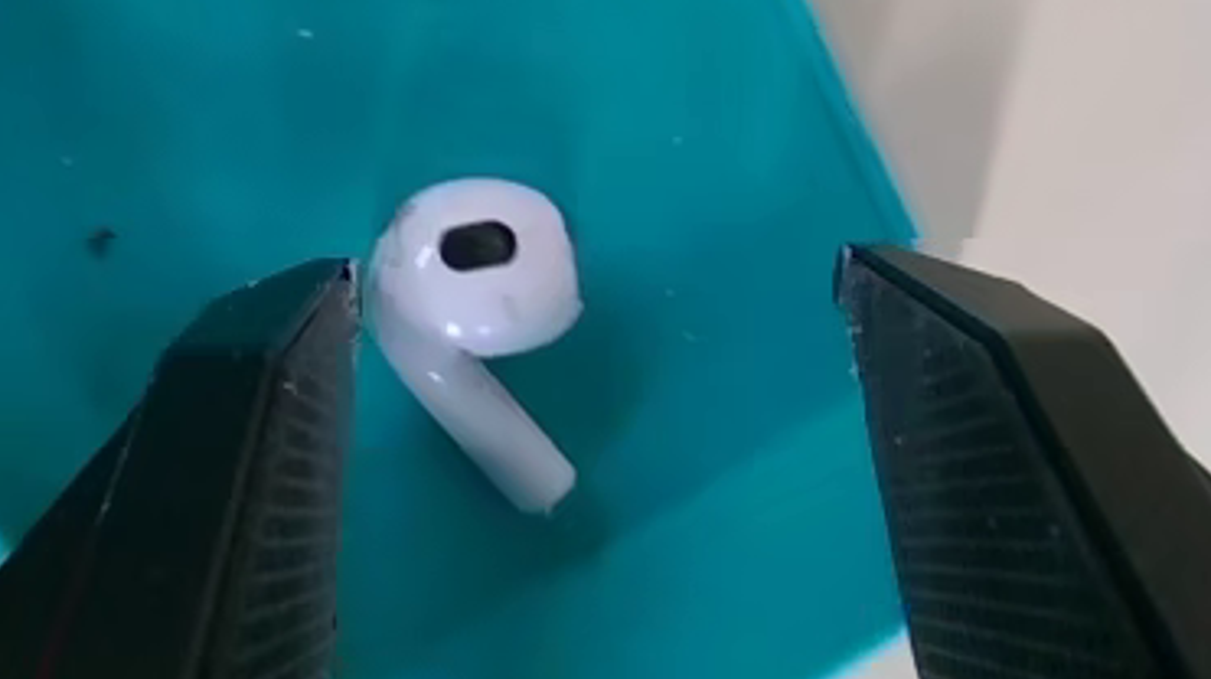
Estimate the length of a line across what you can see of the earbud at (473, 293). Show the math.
Real size ≈ 2.4 cm
Endpoints: (467, 456), (478, 178)
Size in the image = √((478 − 467)² + (456 − 178)²) = 278 px
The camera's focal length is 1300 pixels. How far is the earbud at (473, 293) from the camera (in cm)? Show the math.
Distance = focal length × real size ÷ size in the image = 1300 × 2.4 ÷ 278 = 11.2 cm
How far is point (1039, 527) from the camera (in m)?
0.07
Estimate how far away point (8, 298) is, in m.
0.10
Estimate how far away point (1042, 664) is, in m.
0.07
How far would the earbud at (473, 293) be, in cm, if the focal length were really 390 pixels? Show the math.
Distance = focal length × real size ÷ size in the image = 390 × 2.4 ÷ 278 = 3.4 cm
